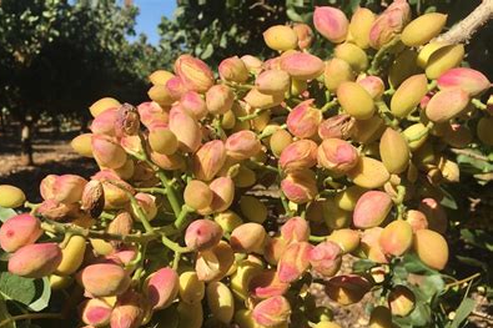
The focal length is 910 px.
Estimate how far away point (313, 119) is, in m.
0.45
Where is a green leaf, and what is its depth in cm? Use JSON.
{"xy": [0, 276], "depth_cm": 41.5}
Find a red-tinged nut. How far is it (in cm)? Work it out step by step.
Location: (35, 260)
Endpoints: (9, 267), (60, 253)
Span in the image = √((60 - 9)² + (267 - 253)²) = 53 px
True span ≈ 2.3 cm
Distance from the camera = focal length · true span / span in the image = 910 · 2.3 / 53 = 39.5 cm
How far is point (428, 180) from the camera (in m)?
0.48
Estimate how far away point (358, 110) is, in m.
0.43
